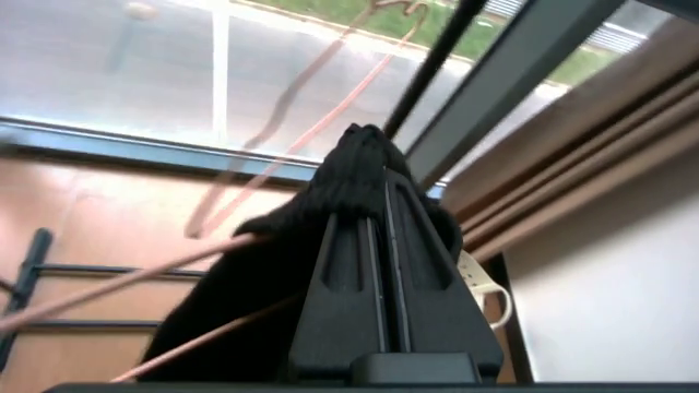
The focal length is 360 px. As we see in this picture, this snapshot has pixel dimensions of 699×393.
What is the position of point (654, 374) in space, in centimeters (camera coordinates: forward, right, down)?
(96.9, 85.0, 49.2)

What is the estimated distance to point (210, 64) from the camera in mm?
1088

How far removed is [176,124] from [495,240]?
127.2cm

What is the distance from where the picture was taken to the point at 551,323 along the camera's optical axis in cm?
132.6

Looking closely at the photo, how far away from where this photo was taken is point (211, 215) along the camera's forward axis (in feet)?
4.282

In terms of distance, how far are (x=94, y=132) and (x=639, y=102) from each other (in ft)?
5.556

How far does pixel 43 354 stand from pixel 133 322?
223mm

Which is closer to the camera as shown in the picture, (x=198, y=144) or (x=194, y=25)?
(x=194, y=25)

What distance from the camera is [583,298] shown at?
3.952 feet

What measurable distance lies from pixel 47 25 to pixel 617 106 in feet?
4.975

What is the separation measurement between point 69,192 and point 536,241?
1.736m

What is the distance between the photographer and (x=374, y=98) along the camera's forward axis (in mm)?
1271

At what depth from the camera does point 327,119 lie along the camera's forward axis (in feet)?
4.374

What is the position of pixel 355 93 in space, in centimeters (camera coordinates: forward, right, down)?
(118.5, 2.6, -34.9)

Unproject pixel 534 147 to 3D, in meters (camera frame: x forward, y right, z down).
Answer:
(1.107, 0.588, -0.156)

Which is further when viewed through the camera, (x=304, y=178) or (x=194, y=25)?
(x=304, y=178)

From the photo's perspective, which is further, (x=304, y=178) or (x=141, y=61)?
(x=304, y=178)

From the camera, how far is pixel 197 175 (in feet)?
4.476

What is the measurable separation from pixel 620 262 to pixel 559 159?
377 millimetres

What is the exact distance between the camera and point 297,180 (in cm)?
147.2

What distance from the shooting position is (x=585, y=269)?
3.957ft
